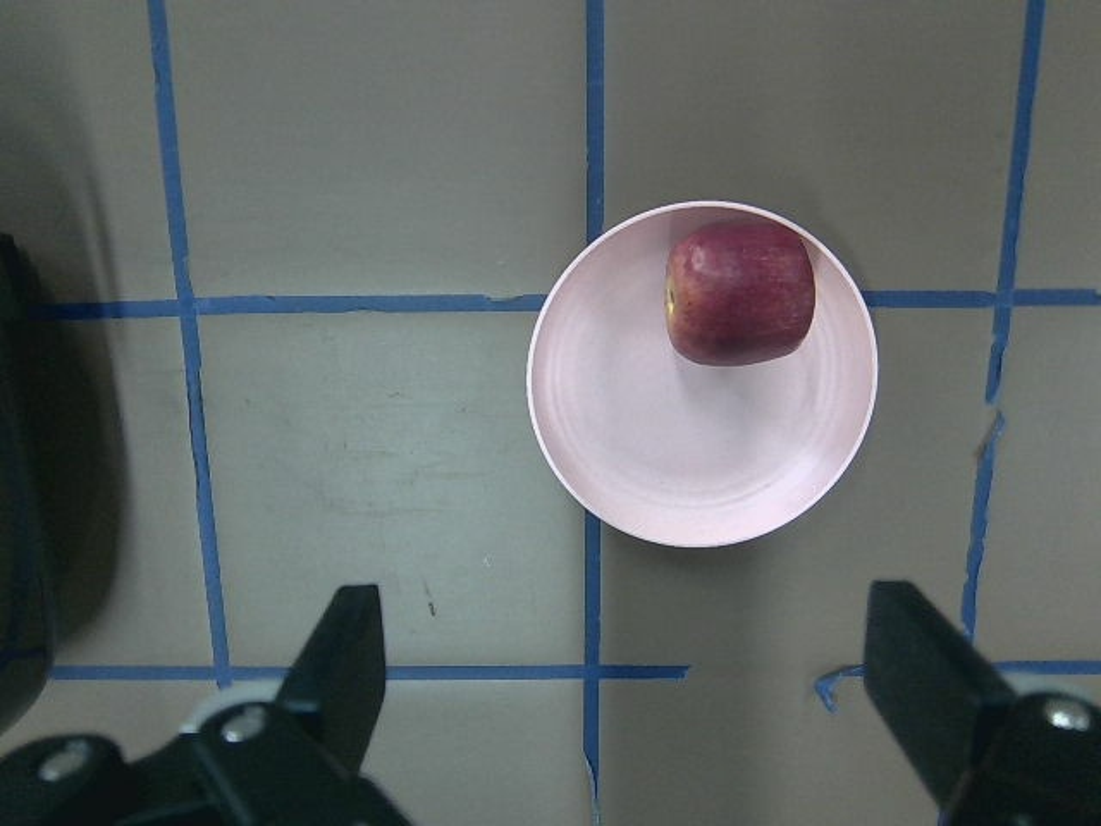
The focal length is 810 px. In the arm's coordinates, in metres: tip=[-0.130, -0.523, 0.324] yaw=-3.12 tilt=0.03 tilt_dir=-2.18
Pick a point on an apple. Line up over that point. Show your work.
Apple: pixel (740, 279)
Where the gripper would land: (587, 379)
Error right in the picture: about 0.072 m
Error up in the picture: about 0.057 m
Picture right, in the arm's axes = (cos(yaw), sin(yaw)) = (cos(-3.12), sin(-3.12)) = (-1.000, -0.022)
Picture up, in the arm's axes = (-sin(yaw), cos(yaw)) = (0.022, -1.000)
Move = error right * picture right + error up * picture up = 0.072 * (-1.000, -0.022) + 0.057 * (0.022, -1.000) = (-0.071, -0.059) m
New position = tip + move = (-0.130, -0.523) + (-0.071, -0.059) = (-0.201, -0.582) m
Distance to move = sqrt((-0.071)^2 + (-0.059)^2) = 0.092 m
Lined up already (within 0.02 m)? 0.092 >= 0.02, so no
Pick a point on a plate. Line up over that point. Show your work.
Plate: pixel (685, 455)
Where the gripper would land: (587, 379)
Error right in the picture: about 0.057 m
Error up in the picture: about -0.047 m
Picture right, in the arm's axes = (cos(yaw), sin(yaw)) = (cos(-3.12), sin(-3.12)) = (-1.000, -0.022)
Picture up, in the arm's axes = (-sin(yaw), cos(yaw)) = (0.022, -1.000)
Move = error right * picture right + error up * picture up = 0.057 * (-1.000, -0.022) + (-0.047) * (0.022, -1.000) = (-0.058, 0.046) m
New position = tip + move = (-0.130, -0.523) + (-0.058, 0.046) = (-0.188, -0.477) m
Distance to move = sqrt((-0.058)^2 + 0.046^2) = 0.074 m
Lined up already (within 0.02 m)? 0.074 >= 0.02, so no
